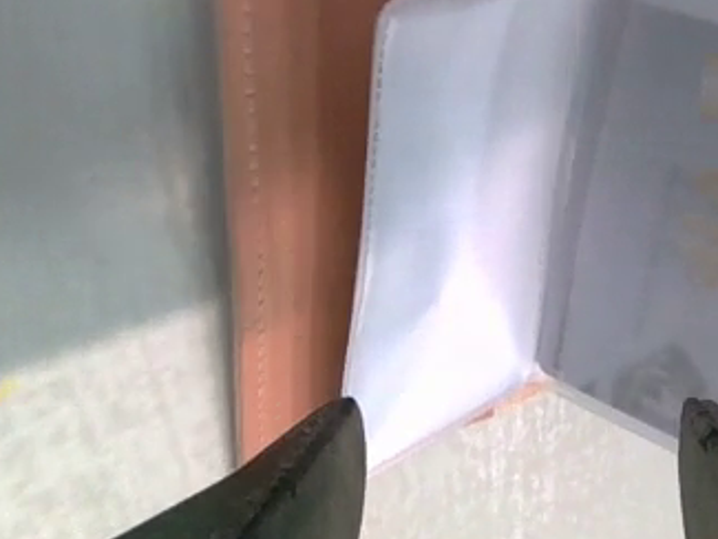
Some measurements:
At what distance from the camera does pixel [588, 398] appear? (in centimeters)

20.5 centimeters from the camera.

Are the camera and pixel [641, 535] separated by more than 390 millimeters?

no

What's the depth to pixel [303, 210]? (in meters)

Maybe 0.165 meters.

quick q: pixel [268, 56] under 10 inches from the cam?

yes

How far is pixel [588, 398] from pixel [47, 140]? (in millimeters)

Best guess: 122 millimeters.

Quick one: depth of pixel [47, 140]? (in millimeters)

About 140 millimeters from the camera.

